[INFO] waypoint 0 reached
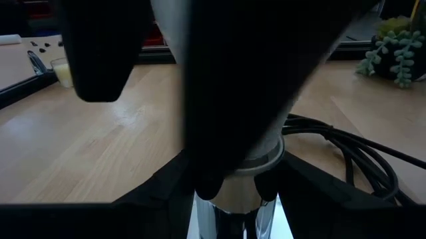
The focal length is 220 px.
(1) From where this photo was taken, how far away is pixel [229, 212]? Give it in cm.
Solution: 8.8 centimetres
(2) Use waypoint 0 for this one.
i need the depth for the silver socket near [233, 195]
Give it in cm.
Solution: 8.4 centimetres
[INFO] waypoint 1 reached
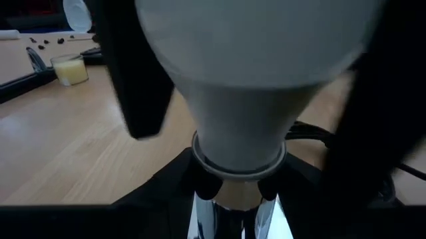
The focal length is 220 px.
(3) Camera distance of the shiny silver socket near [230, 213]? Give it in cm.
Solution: 8.9 centimetres
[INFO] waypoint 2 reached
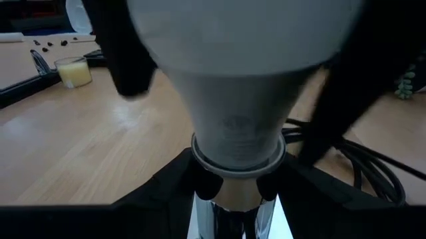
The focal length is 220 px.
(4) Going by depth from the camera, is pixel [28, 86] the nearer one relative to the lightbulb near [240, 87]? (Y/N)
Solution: N
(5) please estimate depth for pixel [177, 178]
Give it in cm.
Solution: 7.3 centimetres
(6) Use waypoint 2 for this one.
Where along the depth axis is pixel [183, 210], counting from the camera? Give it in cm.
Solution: 7.6 centimetres
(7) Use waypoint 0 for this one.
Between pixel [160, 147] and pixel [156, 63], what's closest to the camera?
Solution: pixel [160, 147]
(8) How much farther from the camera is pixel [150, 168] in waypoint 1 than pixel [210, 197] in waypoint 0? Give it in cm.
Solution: 11.0 centimetres
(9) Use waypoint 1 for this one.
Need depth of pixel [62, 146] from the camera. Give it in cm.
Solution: 22.5 centimetres
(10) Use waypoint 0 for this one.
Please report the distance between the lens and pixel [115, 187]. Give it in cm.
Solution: 17.6 centimetres
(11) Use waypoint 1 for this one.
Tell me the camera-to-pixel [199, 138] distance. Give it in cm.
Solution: 8.6 centimetres
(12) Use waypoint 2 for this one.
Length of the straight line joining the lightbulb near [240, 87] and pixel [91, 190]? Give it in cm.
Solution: 18.1 centimetres
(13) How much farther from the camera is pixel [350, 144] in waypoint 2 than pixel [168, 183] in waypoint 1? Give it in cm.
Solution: 11.8 centimetres
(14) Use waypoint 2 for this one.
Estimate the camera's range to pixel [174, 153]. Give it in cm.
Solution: 22.1 centimetres
